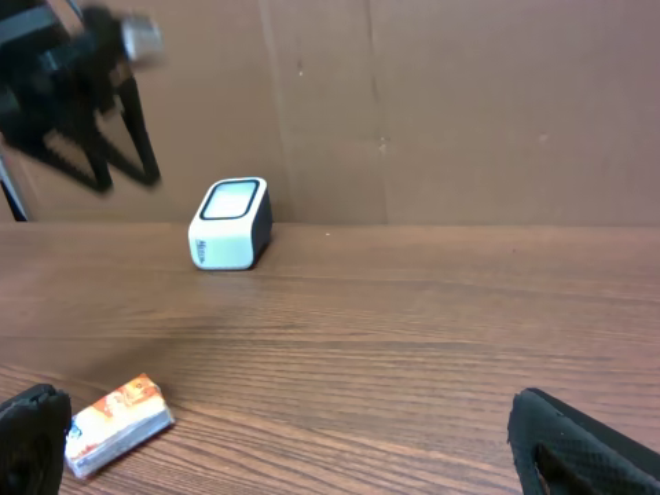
Say which is more distant from the camera: point (475, 338) or point (117, 79).

Point (475, 338).

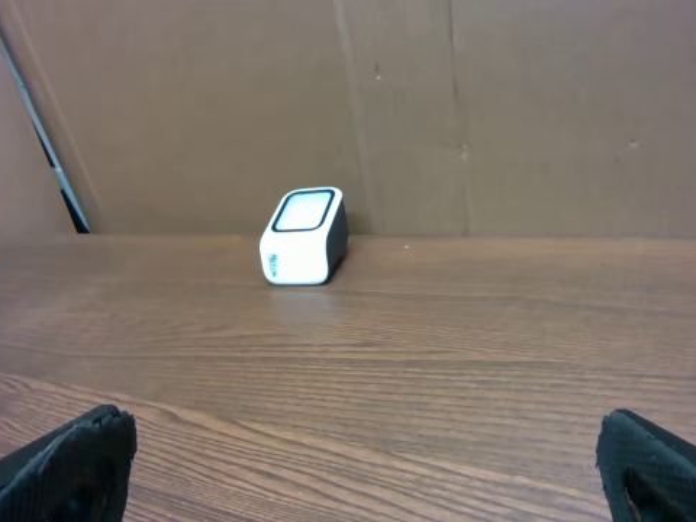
Say which is more distant from the camera: point (23, 434) or point (47, 499).

Point (23, 434).

